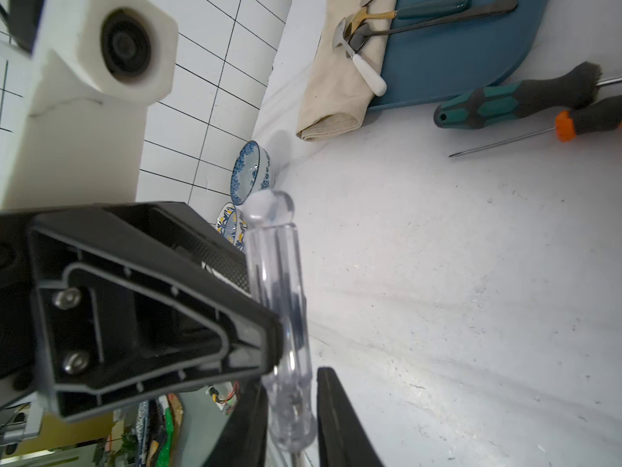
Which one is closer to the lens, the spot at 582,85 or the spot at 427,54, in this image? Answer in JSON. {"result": "spot at 582,85"}
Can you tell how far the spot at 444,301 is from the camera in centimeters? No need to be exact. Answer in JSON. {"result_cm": 24}
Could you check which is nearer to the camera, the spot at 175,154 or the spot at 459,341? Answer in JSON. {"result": "spot at 459,341"}
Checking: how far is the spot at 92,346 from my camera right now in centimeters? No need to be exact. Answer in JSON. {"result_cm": 8}
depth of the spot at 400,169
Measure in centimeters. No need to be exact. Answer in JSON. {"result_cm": 30}
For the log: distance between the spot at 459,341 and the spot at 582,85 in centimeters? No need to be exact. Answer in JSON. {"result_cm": 19}
